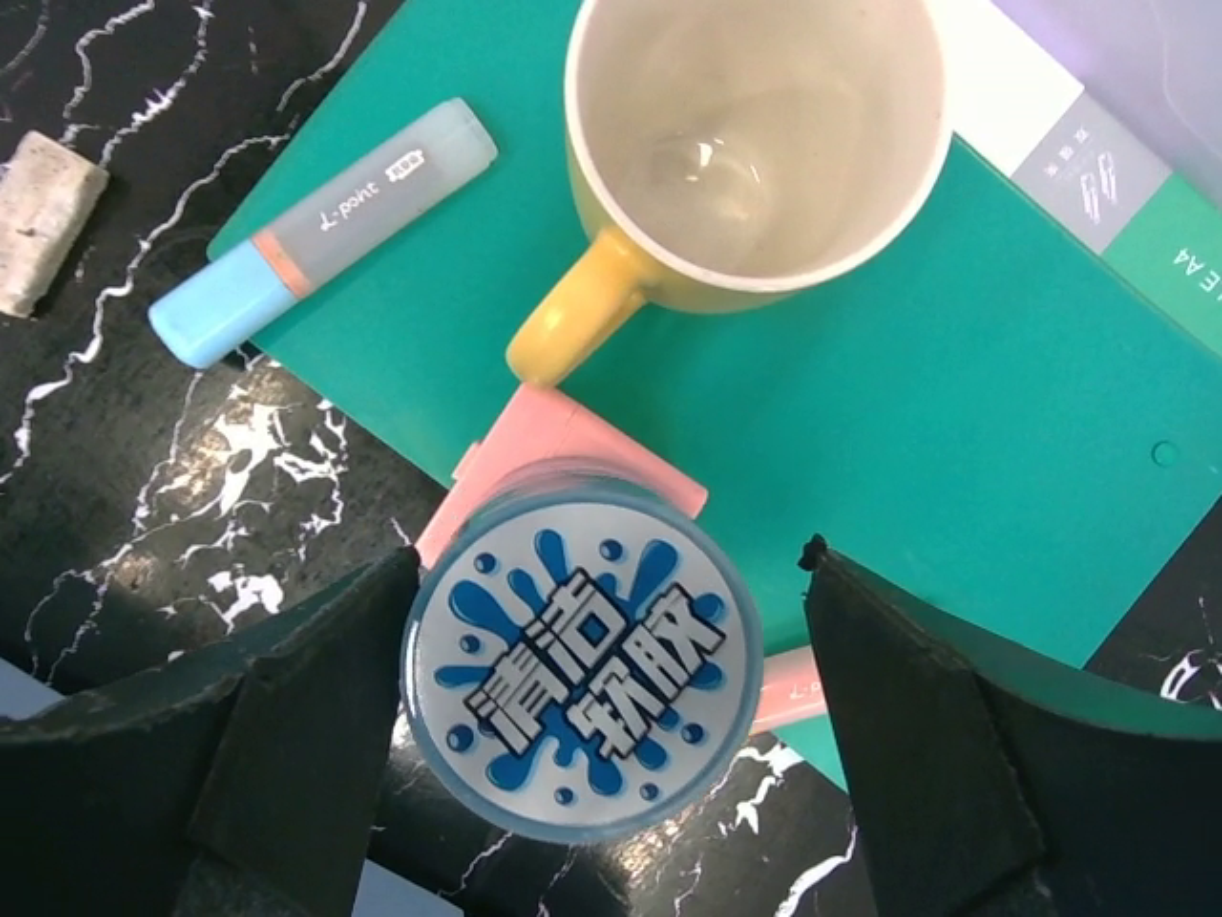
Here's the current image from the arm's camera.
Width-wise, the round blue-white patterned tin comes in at 6 centimeters.
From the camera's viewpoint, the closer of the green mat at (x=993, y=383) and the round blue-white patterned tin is the round blue-white patterned tin.
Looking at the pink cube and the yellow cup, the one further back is the yellow cup.
